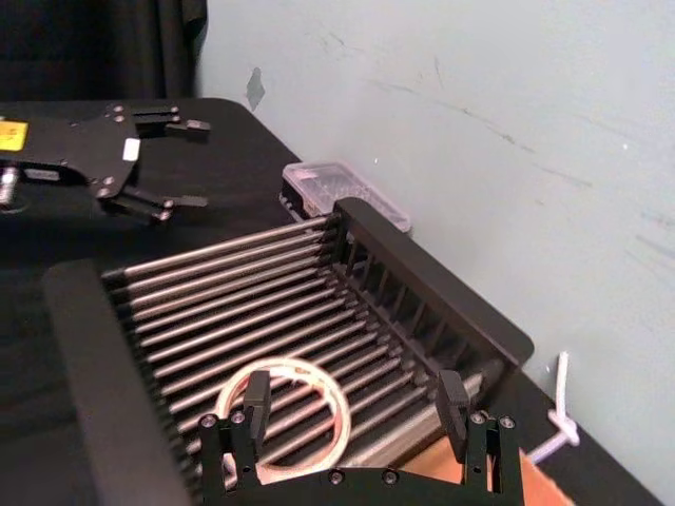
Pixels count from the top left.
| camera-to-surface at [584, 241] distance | 12.8 in |
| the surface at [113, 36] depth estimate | 31.1 in |
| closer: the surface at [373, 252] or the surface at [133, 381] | the surface at [133, 381] |
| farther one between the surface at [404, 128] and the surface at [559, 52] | the surface at [404, 128] |
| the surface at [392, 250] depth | 13.9 in |
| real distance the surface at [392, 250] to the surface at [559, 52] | 7.7 in |
